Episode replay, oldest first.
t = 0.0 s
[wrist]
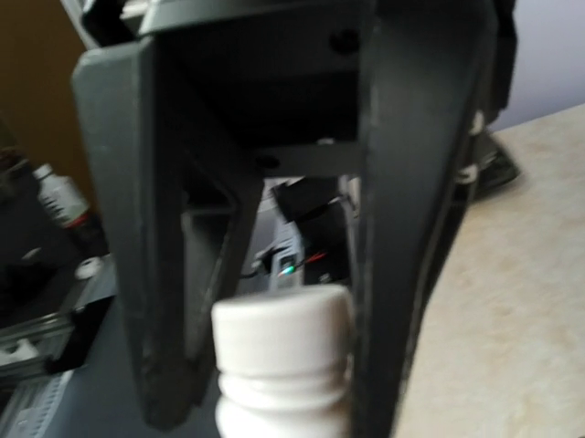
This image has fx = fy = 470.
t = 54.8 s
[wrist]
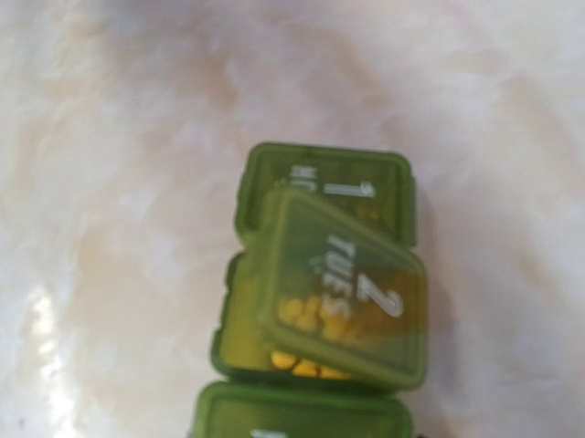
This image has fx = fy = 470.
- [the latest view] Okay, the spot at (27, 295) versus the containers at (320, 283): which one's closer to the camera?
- The containers at (320, 283)
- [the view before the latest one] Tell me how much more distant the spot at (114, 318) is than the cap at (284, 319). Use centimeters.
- 66.4 cm
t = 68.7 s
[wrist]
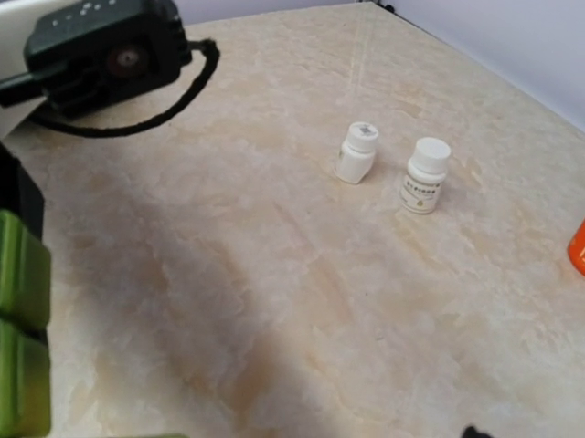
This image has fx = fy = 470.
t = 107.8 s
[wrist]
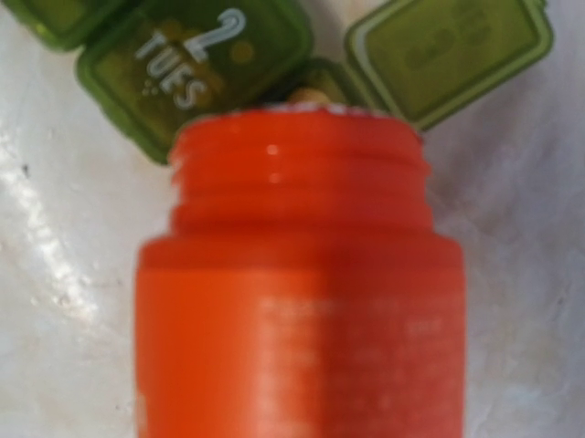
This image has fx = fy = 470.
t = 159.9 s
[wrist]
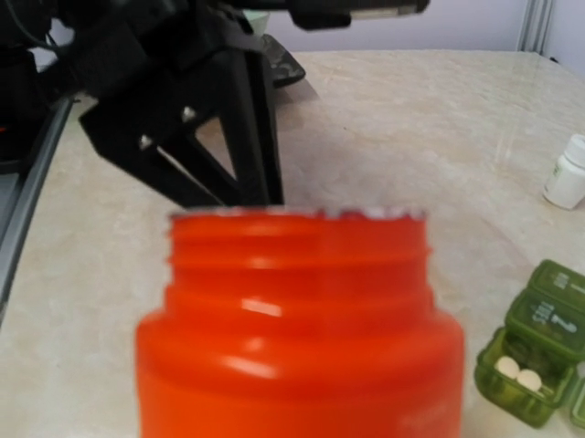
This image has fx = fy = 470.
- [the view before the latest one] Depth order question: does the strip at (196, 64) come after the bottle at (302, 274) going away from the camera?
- Yes
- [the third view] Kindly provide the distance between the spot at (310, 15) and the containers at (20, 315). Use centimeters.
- 71.4 cm
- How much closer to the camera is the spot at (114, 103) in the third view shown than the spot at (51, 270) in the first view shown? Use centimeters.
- 243.6 cm
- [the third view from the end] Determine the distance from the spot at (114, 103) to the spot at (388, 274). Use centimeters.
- 24.0 cm
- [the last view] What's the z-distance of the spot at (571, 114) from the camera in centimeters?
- 48.1 cm
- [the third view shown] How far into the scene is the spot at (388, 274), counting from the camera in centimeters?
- 34.1 cm
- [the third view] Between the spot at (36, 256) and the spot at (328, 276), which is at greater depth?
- The spot at (328, 276)
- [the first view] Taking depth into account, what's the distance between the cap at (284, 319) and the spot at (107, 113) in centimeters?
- 5.3 cm
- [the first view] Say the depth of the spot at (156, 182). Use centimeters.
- 8.5 cm
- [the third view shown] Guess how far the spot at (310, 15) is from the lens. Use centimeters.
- 71.6 cm
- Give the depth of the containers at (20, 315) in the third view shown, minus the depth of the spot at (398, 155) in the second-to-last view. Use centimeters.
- 4.0 cm
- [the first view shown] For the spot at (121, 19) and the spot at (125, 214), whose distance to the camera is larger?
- The spot at (121, 19)
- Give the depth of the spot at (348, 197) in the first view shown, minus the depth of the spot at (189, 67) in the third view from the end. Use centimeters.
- 20.2 cm
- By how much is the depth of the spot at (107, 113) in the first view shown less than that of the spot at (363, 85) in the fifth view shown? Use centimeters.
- 42.8 cm
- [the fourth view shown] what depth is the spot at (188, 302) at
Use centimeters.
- 5.4 cm
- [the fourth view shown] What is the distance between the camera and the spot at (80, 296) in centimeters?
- 12.2 cm
